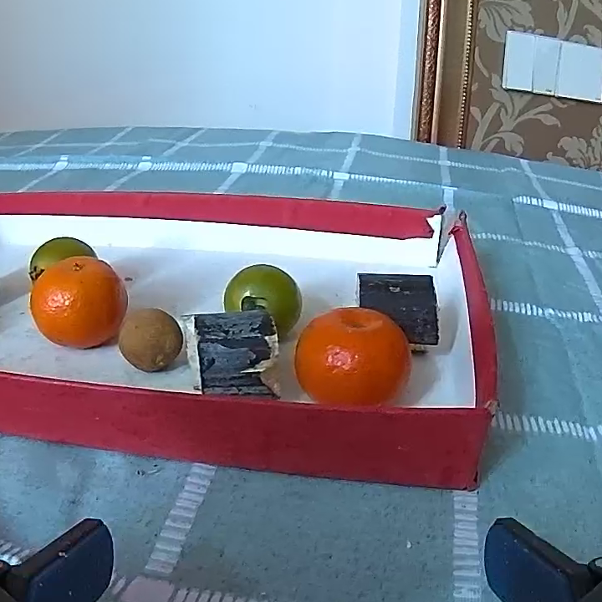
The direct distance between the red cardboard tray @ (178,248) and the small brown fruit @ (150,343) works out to 5 inches.
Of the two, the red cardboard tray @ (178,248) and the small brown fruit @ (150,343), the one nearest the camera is the small brown fruit.
